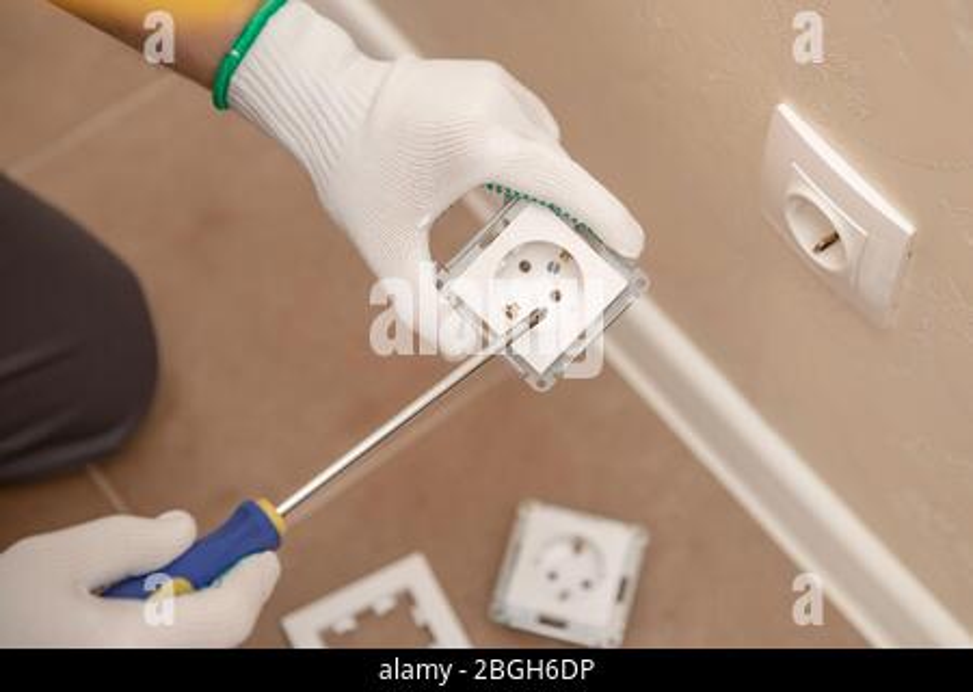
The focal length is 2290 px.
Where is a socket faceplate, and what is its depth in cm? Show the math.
Position in the image: (569, 576)
Edge pixels: (500, 578), (638, 571)
Size in pixels = √((638 − 500)² + (578 − 571)²) = 138 px
Physical size ≈ 7.7 cm
Distance from the camera = focal length × physical size / size in pixels = 2290 × 7.7 / 138 = 127.8 cm
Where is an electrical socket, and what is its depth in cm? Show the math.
Position in the image: (541, 280)
Edge pixels: (455, 258), (619, 314)
Size in pixels = √((619 − 455)² + (314 − 258)²) = 173 px
Physical size ≈ 7.4 cm
Distance from the camera = focal length × physical size / size in pixels = 2290 × 7.4 / 173 = 98.0 cm
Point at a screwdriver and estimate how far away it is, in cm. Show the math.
Position in the image: (271, 517)
Edge pixels: (102, 595), (543, 314)
Size in pixels = √((543 − 102)² + (595 − 314)²) = 523 px
Physical size ≈ 23.3 cm
Distance from the camera = focal length × physical size / size in pixels = 2290 × 23.3 / 523 = 102.0 cm
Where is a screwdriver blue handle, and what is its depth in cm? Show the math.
Position in the image: (210, 554)
Edge pixels: (109, 597), (282, 517)
Size in pixels = √((282 − 109)² + (597 − 517)²) = 191 px
Physical size ≈ 8.5 cm
Distance from the camera = focal length × physical size / size in pixels = 2290 × 8.5 / 191 = 101.9 cm
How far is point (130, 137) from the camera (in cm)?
142.9
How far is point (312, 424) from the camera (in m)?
1.34
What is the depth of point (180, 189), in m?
1.41
